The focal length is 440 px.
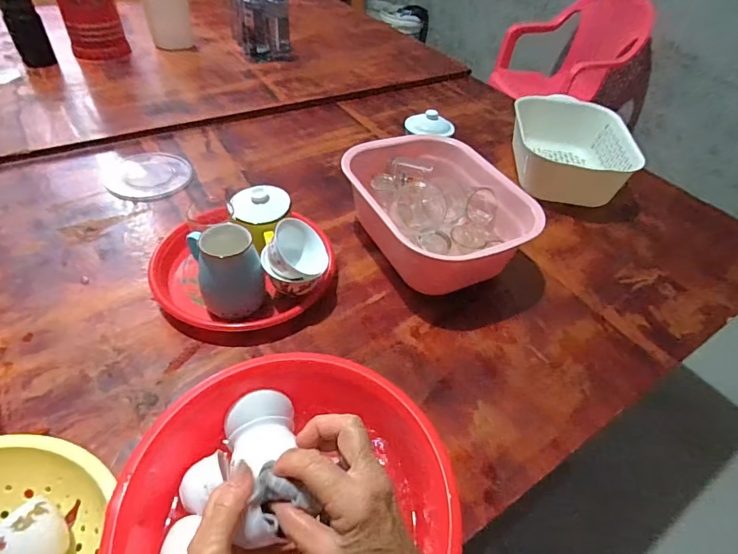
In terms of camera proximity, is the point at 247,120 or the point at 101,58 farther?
the point at 101,58

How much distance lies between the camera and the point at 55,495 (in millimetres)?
410

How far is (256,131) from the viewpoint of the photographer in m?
0.942

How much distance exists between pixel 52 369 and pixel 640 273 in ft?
2.784

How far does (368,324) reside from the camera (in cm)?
60.6

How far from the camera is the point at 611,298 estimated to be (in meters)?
0.677

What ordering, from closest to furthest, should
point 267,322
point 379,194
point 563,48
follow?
point 267,322 → point 379,194 → point 563,48

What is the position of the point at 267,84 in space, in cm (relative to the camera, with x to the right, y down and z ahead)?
(-24.5, -46.3, 106.3)

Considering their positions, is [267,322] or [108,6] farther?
[108,6]

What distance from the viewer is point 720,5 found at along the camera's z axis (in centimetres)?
139.9

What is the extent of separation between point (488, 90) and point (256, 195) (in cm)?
86.4

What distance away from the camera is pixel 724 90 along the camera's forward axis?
1411 mm

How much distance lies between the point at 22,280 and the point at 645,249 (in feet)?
3.194

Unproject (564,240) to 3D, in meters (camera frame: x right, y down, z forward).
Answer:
(0.335, -0.062, 0.755)

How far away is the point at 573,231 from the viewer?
2.556 ft

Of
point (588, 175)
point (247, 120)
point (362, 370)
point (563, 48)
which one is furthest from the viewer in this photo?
point (563, 48)

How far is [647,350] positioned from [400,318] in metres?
0.337

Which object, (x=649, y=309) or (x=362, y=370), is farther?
(x=649, y=309)

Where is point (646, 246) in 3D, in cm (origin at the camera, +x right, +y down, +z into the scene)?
(48.4, -5.3, 76.8)

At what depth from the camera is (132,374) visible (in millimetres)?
527

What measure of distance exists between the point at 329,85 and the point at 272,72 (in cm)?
15.6

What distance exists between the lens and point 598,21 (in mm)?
1502

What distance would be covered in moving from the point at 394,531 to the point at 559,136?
3.076 ft
